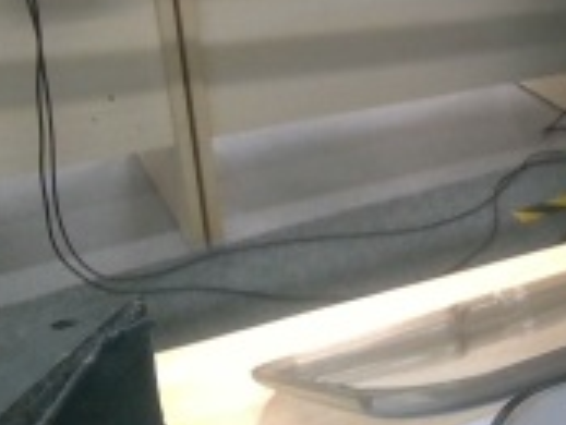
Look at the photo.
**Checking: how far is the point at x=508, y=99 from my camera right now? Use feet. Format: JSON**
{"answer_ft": 6.8}

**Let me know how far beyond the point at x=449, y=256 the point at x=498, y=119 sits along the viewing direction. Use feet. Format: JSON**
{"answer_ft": 1.7}

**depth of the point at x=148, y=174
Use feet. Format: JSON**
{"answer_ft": 5.6}

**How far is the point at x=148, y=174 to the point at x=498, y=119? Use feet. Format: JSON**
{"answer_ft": 3.2}

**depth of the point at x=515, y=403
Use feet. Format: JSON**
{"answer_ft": 0.4}

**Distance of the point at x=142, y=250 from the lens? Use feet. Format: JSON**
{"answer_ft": 5.0}

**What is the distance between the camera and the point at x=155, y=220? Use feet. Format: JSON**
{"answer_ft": 5.3}

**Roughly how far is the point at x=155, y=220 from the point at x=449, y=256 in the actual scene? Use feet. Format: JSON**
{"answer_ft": 2.1}

